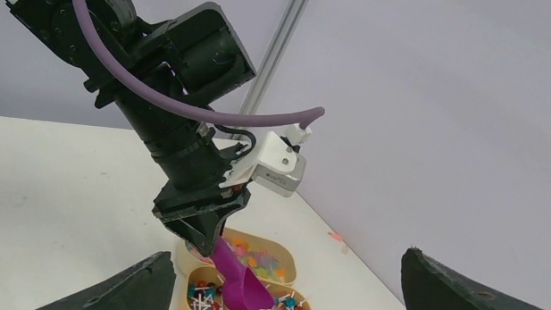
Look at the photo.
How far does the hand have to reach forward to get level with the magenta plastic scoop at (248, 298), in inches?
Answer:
6.1 in from the fingertips.
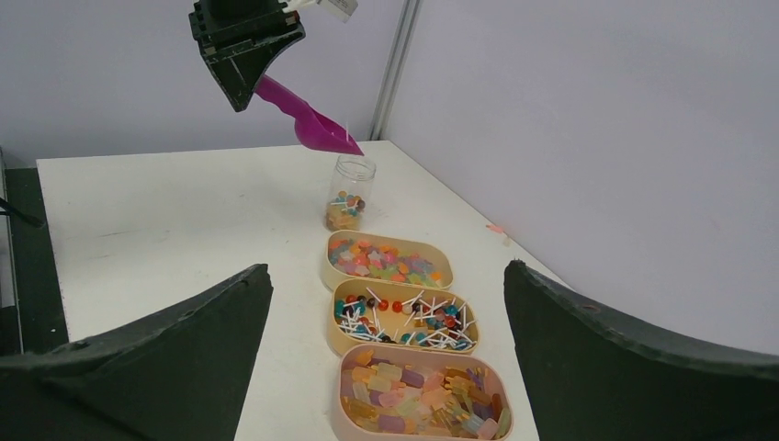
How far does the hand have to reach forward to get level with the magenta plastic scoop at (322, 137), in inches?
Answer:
12.8 in from the fingertips.
